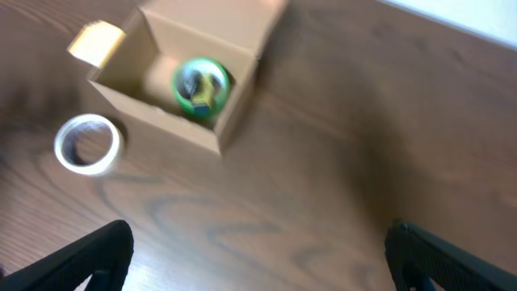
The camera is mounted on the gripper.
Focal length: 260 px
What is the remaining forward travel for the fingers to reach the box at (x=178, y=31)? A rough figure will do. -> 0.36 m.
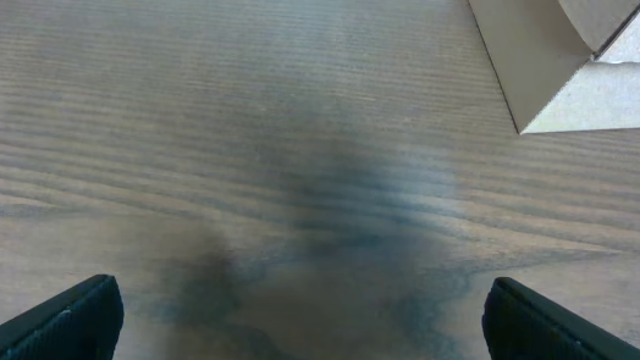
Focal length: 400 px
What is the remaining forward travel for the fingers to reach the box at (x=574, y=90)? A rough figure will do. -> 0.10 m.
